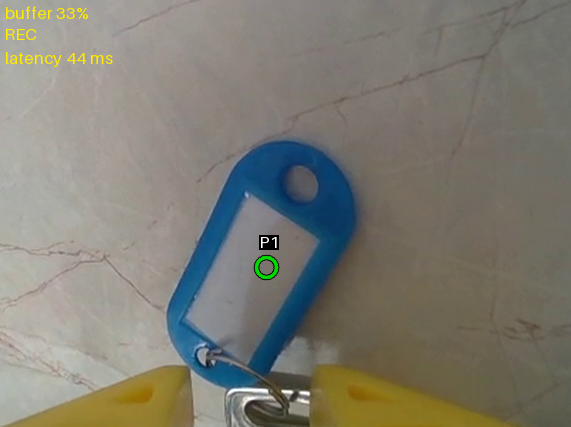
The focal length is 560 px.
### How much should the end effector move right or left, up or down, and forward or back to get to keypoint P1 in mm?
3 mm to the right, 19 mm up, 10 mm forward

